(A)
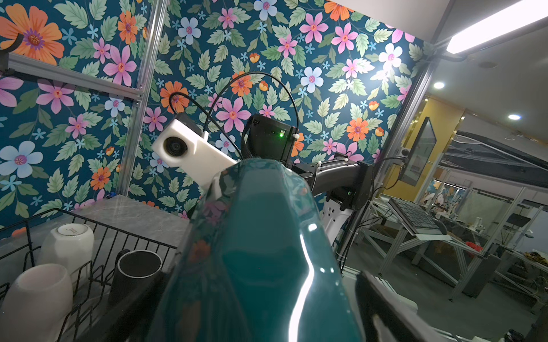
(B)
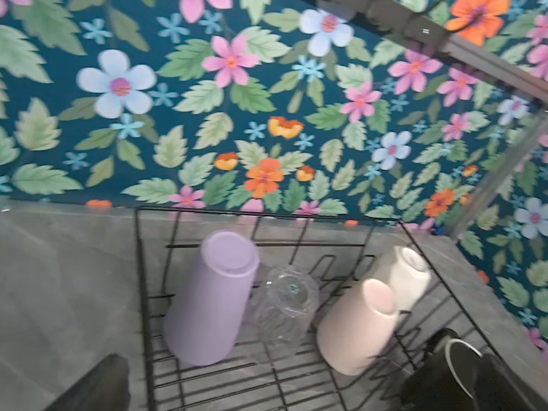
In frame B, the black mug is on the right.
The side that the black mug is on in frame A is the left.
